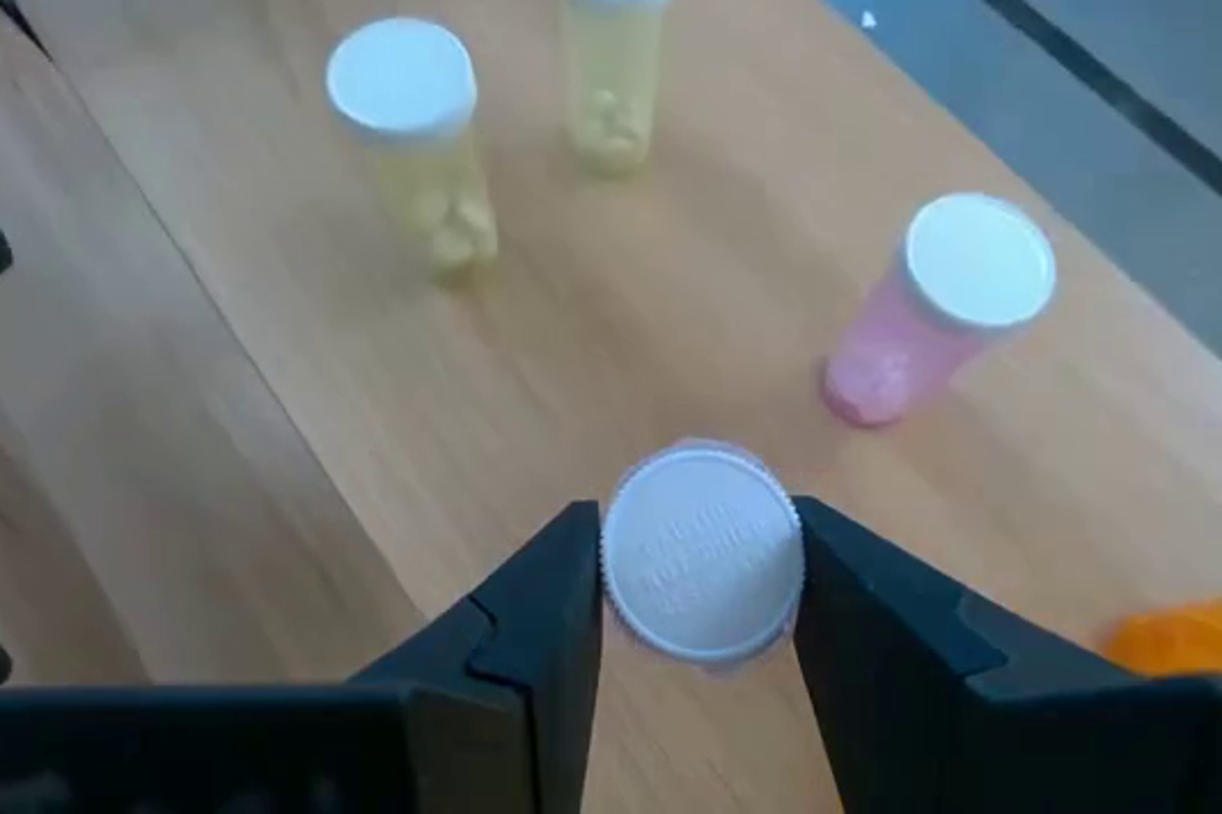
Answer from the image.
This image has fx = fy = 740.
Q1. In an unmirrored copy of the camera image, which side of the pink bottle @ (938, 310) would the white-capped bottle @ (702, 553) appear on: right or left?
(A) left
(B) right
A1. A

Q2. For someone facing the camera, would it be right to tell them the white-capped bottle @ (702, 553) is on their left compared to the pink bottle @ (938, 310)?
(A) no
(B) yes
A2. A

